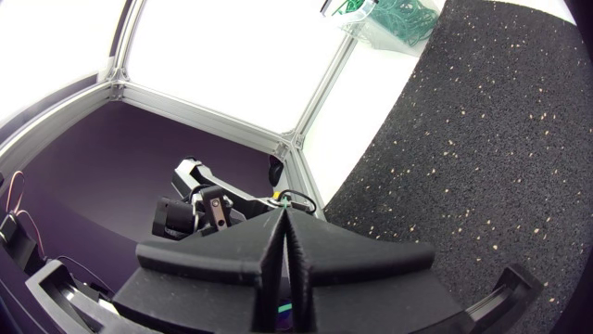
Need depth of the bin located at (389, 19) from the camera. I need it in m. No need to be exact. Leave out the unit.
0.29
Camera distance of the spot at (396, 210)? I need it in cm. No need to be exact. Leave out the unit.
30
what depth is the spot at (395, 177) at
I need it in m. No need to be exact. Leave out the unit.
0.33
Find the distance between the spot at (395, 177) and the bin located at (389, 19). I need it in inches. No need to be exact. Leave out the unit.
11
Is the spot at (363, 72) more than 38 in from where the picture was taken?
No
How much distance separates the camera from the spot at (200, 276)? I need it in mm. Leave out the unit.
36
